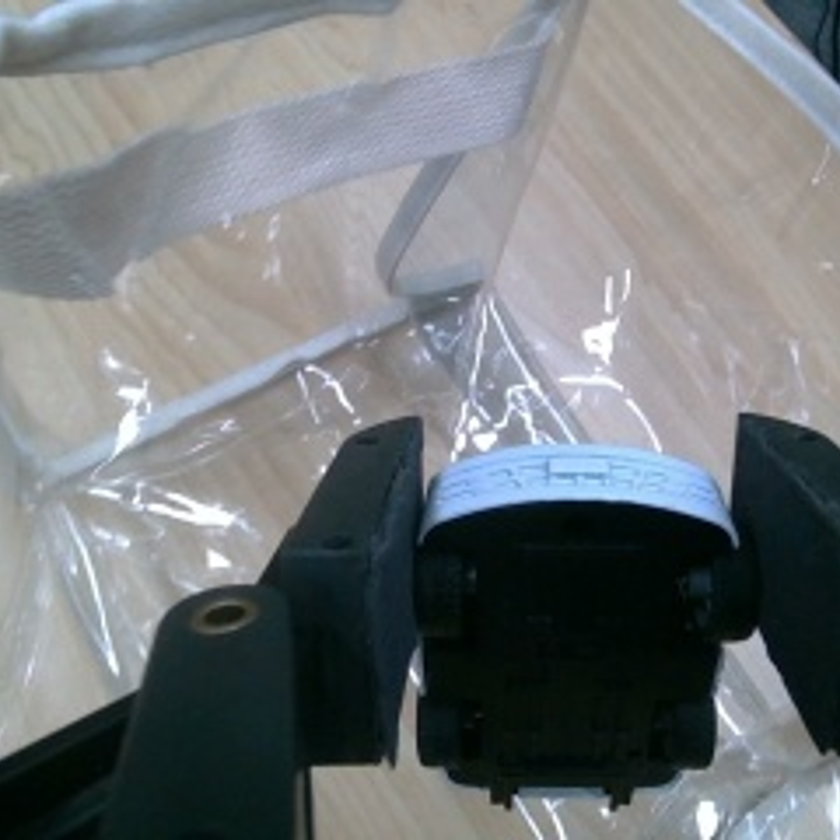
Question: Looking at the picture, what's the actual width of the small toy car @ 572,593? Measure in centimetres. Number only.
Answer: 3.6

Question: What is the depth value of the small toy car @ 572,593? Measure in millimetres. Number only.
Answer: 92

